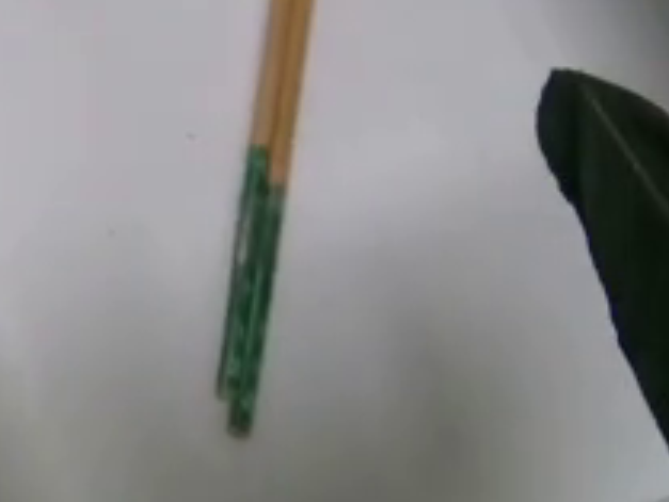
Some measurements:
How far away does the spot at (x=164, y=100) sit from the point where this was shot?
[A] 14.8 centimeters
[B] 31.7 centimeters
B
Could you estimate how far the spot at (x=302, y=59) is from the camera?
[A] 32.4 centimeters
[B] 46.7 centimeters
A
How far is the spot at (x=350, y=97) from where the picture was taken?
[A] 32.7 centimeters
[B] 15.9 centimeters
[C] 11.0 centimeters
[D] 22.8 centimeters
A
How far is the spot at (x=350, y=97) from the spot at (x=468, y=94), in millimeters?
36 millimeters
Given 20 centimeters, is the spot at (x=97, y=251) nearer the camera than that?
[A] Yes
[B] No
B
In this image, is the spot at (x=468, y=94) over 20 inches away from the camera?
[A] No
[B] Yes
A
